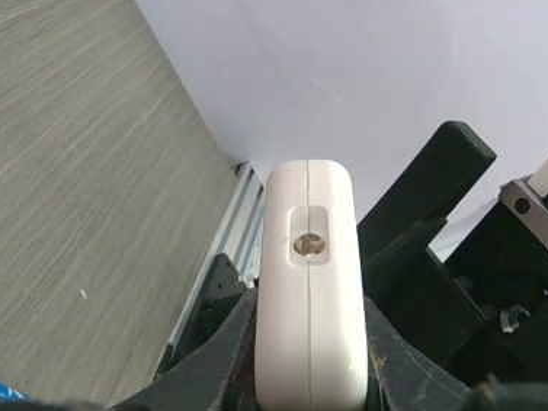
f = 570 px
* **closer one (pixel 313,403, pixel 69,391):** Pixel 313,403.
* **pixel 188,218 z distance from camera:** 62.4 cm.
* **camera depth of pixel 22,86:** 46.1 cm.
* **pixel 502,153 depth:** 75.2 cm.
